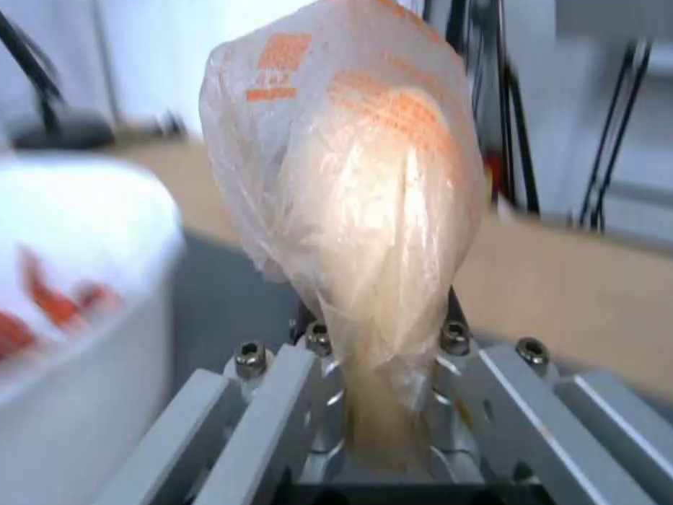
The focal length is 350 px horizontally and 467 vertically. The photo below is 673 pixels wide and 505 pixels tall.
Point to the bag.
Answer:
(356,198)

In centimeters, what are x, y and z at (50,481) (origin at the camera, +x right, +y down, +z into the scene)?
(-13.4, 8.1, 16.2)

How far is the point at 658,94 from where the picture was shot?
6.699 ft

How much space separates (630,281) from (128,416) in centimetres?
52.6

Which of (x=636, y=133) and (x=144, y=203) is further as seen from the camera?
(x=636, y=133)

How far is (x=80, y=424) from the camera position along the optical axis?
0.163 metres

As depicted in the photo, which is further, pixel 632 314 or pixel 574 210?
pixel 574 210

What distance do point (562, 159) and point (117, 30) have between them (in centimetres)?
261.3

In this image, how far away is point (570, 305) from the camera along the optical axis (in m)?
0.377

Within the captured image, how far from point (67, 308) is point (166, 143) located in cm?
49.3

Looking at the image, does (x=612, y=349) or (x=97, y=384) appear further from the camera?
(x=612, y=349)

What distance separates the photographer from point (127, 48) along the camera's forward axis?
738 mm

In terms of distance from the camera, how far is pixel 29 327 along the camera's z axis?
0.905 feet

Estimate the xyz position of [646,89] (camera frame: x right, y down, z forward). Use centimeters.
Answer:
(182.4, -71.9, 204.8)

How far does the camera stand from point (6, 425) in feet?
0.448

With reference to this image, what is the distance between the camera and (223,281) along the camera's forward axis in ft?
1.224

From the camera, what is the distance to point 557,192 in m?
2.461

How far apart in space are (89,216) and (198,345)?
0.400ft
